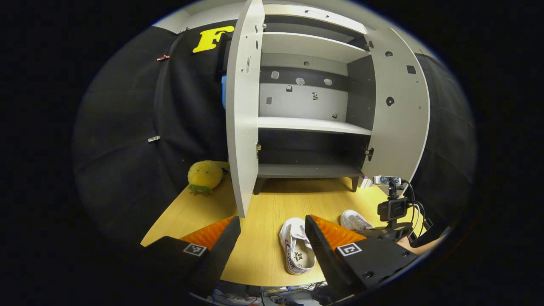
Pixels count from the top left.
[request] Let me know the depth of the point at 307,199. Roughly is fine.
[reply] Looks like 21 inches.
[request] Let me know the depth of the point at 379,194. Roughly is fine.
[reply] Looks like 20 inches.
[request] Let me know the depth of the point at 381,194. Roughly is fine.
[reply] Looks like 20 inches.
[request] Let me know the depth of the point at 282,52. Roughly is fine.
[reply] Looks like 21 inches.
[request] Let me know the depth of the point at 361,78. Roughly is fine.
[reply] Looks like 18 inches.
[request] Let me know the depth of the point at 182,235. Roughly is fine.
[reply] Looks like 11 inches.
